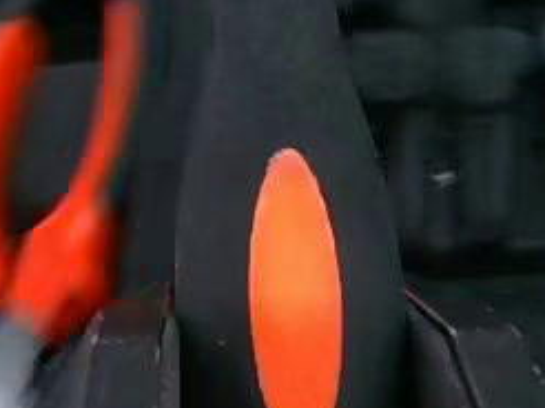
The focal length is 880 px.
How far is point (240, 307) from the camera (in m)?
0.080
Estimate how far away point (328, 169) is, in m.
0.085
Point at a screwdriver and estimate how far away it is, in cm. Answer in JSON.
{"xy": [289, 300], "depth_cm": 7.9}
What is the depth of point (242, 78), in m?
0.091
